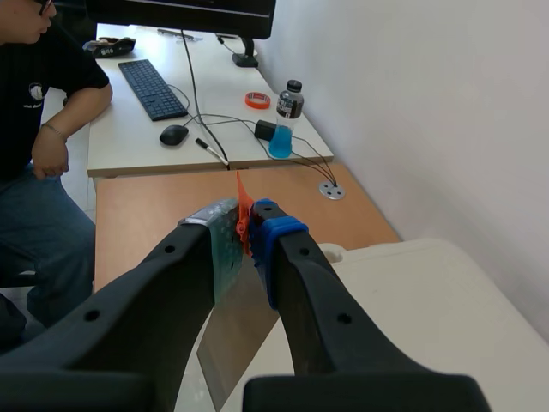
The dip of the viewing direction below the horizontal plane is 42 degrees.
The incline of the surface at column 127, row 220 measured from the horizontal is 3 degrees.
